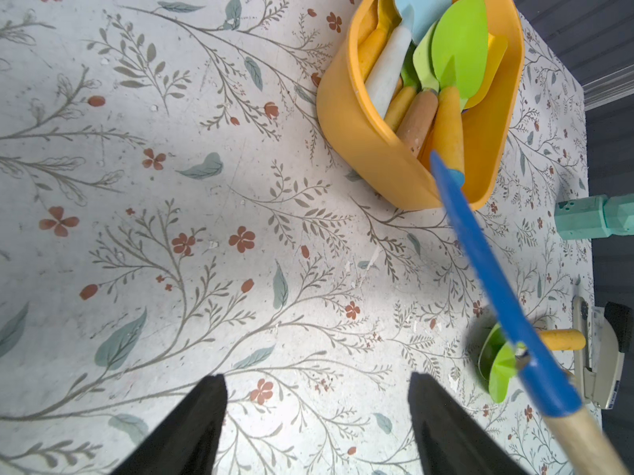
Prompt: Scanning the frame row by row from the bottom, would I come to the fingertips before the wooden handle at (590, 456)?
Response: No.

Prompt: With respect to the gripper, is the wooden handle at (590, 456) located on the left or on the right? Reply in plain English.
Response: Relative to my fingers, the wooden handle at (590, 456) is on my right.

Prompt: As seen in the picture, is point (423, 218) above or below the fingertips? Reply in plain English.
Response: In the picture, point (423, 218) is above the fingertips.

